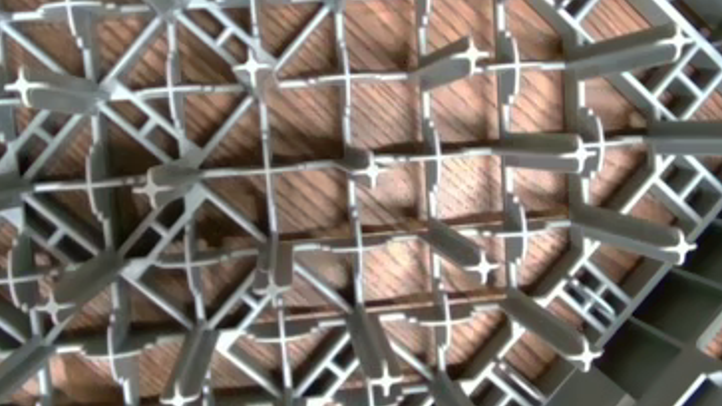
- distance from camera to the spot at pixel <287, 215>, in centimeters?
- The spot at pixel <287, 215> sits about 30.1 centimeters away.
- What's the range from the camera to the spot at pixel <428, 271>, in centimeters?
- Looks like 31.2 centimeters.
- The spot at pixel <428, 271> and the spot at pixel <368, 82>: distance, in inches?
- Somewhere around 3.7 inches.
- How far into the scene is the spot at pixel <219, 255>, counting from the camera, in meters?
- Estimated at 0.289 meters.
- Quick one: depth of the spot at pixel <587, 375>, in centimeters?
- Roughly 31.2 centimeters.
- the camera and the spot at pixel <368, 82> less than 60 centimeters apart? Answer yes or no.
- yes
